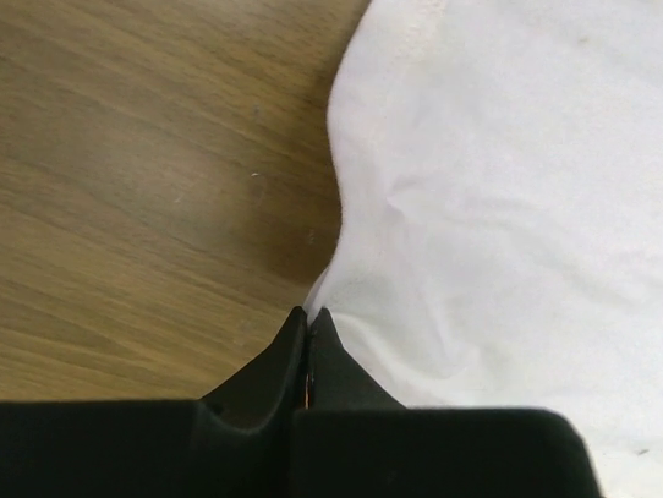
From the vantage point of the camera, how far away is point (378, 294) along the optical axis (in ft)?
0.601

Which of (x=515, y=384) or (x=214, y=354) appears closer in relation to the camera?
(x=214, y=354)

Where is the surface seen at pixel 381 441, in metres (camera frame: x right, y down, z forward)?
(0.003, 0.013, 0.032)

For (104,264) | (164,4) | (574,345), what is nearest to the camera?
(164,4)

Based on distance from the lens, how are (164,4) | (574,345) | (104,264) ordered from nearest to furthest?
(164,4), (104,264), (574,345)

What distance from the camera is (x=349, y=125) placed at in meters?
0.160

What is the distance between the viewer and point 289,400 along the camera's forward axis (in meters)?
0.081

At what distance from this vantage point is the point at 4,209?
160mm

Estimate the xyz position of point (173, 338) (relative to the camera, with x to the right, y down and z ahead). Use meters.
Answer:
(-0.062, 0.035, 0.186)

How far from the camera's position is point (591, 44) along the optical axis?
0.155m

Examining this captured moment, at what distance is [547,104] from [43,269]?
0.185m

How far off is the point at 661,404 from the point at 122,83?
0.873 ft

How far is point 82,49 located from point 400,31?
97mm

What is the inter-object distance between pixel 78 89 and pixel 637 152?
0.626 ft

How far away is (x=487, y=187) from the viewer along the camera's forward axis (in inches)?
6.78

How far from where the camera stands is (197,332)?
186 mm

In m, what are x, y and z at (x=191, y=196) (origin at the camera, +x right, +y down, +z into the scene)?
(-0.048, -0.018, 0.165)

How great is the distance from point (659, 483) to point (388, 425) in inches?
11.65

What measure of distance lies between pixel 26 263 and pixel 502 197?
0.172 m

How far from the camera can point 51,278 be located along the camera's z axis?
17.1cm

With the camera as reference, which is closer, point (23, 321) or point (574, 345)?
point (23, 321)

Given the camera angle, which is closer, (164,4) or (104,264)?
(164,4)

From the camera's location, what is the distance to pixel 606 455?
0.235 meters
